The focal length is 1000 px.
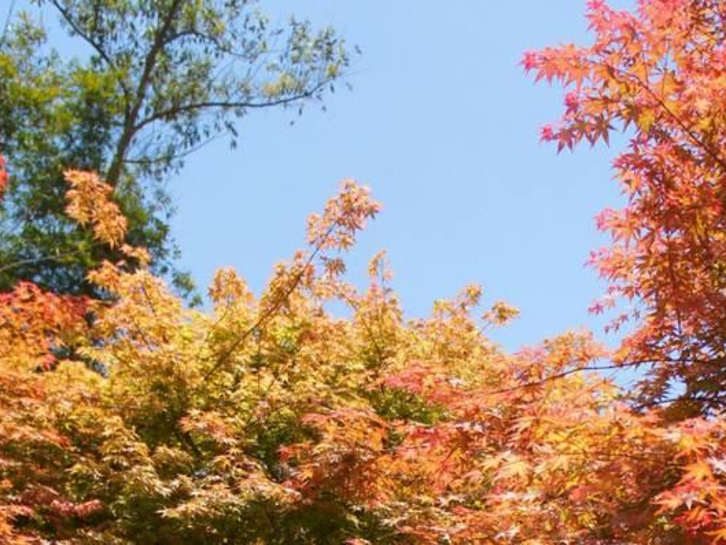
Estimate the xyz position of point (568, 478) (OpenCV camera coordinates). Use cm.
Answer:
(103, 103, 503)

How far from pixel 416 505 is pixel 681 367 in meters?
2.89

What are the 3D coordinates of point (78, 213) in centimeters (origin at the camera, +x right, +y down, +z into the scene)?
(-248, -51, 869)

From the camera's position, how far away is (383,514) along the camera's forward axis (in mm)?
7379

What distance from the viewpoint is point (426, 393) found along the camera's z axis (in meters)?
6.40

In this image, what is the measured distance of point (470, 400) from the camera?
5515mm

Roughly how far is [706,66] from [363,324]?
4701 millimetres

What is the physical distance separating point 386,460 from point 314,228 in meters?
2.68

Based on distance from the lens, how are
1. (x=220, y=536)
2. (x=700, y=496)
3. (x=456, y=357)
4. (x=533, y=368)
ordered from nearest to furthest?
(x=700, y=496) < (x=533, y=368) < (x=220, y=536) < (x=456, y=357)

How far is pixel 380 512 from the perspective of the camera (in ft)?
24.1

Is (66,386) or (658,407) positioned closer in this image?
(658,407)

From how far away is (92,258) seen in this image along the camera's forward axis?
666 inches

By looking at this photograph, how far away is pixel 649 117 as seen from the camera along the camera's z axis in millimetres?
5124

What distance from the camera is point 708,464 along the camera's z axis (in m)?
4.09

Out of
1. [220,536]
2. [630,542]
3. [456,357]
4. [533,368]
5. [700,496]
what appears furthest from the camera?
[456,357]

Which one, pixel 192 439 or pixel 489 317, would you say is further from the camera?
pixel 489 317

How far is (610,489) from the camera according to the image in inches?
187

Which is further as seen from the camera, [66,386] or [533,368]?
[66,386]

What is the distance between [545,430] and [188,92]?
13759mm

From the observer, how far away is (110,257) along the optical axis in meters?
17.1

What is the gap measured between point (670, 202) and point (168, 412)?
4667 millimetres

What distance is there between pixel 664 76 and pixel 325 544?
412cm

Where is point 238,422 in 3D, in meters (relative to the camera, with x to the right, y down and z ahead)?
(-0.97, 1.16, 7.77)
